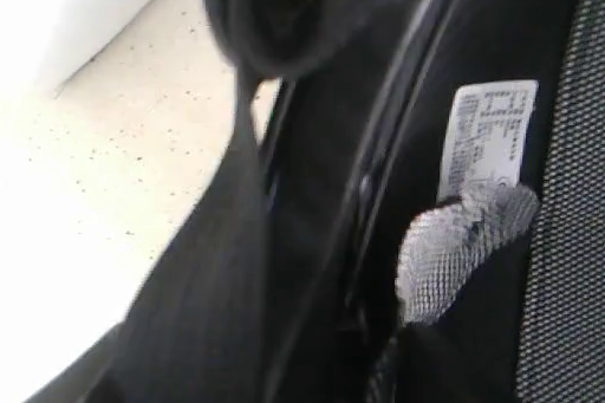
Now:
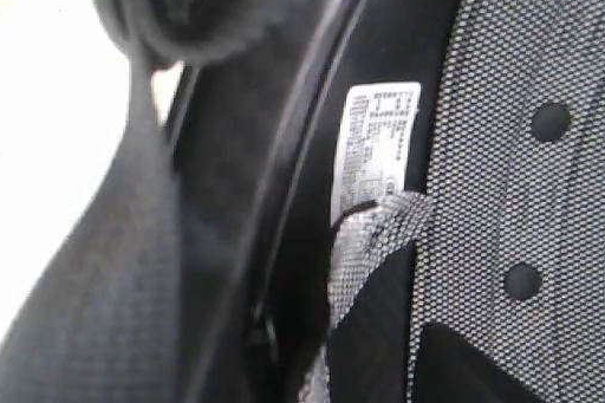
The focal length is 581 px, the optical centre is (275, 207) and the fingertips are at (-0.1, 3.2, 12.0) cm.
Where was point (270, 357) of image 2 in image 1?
[361, 343]
